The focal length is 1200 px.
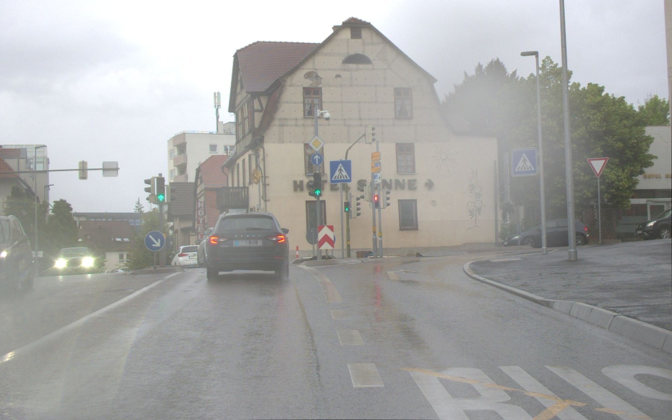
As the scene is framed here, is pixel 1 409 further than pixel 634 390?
No

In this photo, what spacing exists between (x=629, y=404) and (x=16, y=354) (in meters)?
6.64

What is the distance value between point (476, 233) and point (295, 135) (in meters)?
11.2

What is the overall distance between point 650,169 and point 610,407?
6058 cm

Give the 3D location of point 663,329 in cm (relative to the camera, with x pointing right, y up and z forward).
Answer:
(343, -128, 1247)

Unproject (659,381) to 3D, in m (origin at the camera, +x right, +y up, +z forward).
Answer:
(2.70, -1.45, 9.93)

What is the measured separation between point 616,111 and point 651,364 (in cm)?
5751

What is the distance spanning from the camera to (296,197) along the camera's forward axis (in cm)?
6330

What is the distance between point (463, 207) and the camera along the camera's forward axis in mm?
65143

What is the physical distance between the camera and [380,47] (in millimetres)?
64848

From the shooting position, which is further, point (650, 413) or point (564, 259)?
point (564, 259)

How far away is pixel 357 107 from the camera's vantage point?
211 ft

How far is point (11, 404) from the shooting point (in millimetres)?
9106

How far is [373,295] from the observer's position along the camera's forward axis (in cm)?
3886

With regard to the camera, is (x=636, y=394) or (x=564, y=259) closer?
(x=636, y=394)

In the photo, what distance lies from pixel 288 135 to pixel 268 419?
181 feet

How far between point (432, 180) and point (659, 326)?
52.3 meters

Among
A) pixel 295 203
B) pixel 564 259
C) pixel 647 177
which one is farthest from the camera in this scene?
pixel 647 177

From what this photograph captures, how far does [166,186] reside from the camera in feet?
129

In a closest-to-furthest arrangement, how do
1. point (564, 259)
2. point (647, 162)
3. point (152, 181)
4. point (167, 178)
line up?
point (564, 259) → point (152, 181) → point (167, 178) → point (647, 162)

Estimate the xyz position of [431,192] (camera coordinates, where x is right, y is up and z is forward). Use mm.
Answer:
(5277, 729, 64888)

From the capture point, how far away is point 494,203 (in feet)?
215

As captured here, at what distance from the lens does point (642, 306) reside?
15.4 m
